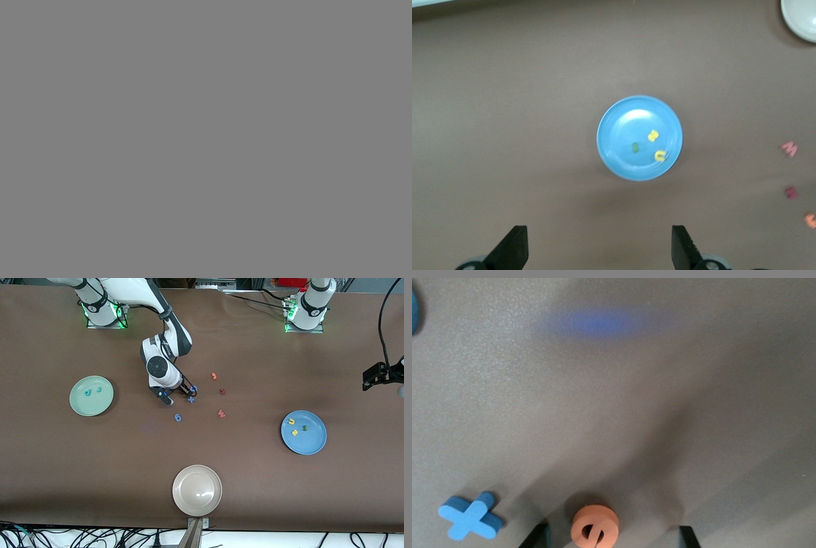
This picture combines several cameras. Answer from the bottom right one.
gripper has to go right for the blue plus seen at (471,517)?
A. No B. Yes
A
